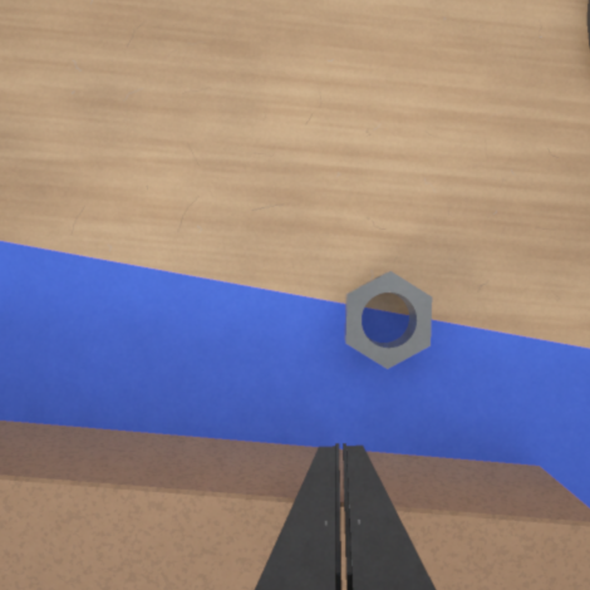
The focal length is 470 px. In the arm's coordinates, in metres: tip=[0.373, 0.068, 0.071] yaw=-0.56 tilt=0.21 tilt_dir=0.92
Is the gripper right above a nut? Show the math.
Nut: at (412, 333)
Where the gripper would land: (338, 418)
Error right in the picture: about 0.023 m
Error up in the picture: about 0.030 m
Picture right, in the arm's axes = (cos(yaw), sin(yaw)) = (cos(-0.56), sin(-0.56)) = (0.847, -0.531)
Picture up, in the arm's axes = (-sin(yaw), cos(yaw)) = (0.531, 0.847)
Move = error right * picture right + error up * picture up = 0.023 * (0.847, -0.531) + 0.030 * (0.531, 0.847) = (0.035, 0.013) m
Goal = tip + move = (0.373, 0.068) + (0.035, 0.013) = (0.408, 0.081) m
Distance to move = sqrt(0.035^2 + 0.013^2) = 0.037 m
Lined up (within 0.02 m)? 0.037 >= 0.02, so no
